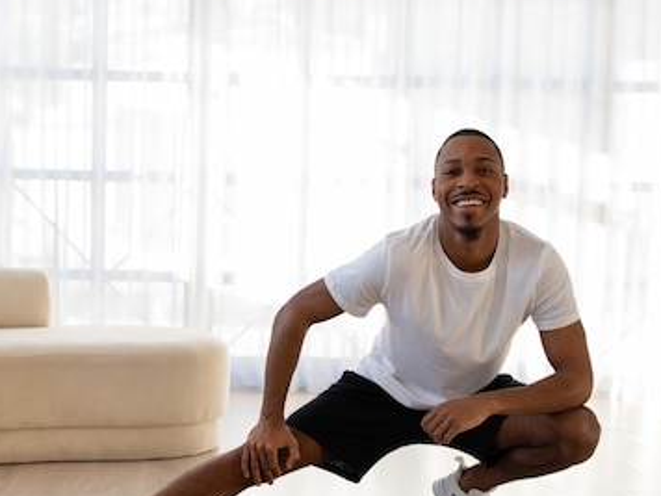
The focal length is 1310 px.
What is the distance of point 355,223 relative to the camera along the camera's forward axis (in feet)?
21.1

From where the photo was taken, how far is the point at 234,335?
20.9ft

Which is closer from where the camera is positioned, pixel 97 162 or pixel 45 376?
pixel 45 376

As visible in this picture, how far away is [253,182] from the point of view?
6361mm

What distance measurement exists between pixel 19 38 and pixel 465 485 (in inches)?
152

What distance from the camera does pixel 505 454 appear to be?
9.92ft

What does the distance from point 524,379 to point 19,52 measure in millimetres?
2911

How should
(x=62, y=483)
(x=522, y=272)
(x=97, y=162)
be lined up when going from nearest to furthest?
(x=522, y=272) → (x=62, y=483) → (x=97, y=162)

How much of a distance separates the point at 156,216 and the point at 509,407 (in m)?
3.67

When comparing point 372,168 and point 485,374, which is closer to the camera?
point 485,374

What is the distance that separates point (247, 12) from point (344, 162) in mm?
856

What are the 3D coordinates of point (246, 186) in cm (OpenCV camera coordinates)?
(-41, -30, 636)

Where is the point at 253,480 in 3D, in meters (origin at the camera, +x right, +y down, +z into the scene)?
(-0.17, 0.51, 2.88)

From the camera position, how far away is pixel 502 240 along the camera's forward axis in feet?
10.0

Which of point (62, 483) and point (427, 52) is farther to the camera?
point (427, 52)

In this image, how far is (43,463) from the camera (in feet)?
14.2

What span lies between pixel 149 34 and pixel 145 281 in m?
1.18

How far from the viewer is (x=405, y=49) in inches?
252

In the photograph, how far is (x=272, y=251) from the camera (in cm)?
637

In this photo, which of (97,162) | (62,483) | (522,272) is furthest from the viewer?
(97,162)

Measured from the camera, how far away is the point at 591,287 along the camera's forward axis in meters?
6.53

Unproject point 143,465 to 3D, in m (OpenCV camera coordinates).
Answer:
(-0.63, 0.73, 4.36)

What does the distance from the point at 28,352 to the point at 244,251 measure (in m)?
2.19
